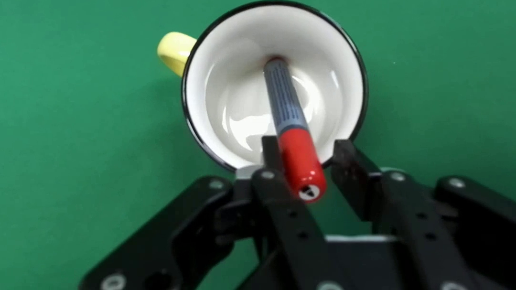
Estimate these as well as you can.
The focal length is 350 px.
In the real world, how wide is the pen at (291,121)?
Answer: 1.6 centimeters
